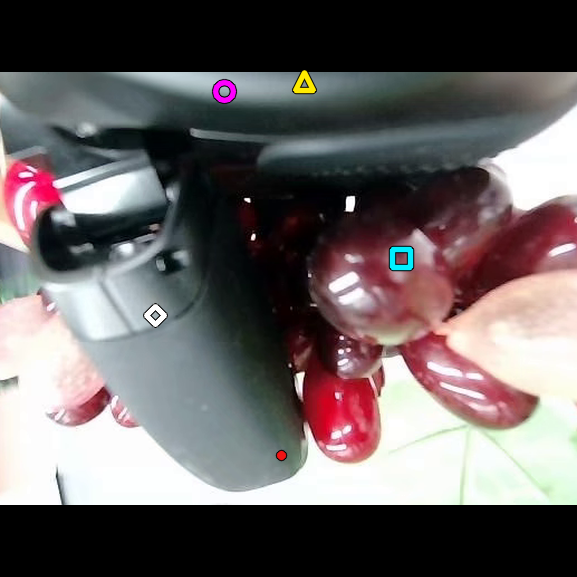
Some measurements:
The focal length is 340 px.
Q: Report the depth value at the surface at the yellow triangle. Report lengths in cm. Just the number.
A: 4.1
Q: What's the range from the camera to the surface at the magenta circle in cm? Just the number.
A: 4.1
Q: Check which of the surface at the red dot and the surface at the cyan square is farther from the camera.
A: surface at the red dot
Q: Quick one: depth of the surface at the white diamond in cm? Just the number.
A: 5.0
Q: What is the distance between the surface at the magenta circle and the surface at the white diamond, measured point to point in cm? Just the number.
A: 3.2
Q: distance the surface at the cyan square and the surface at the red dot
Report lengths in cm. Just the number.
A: 5.7
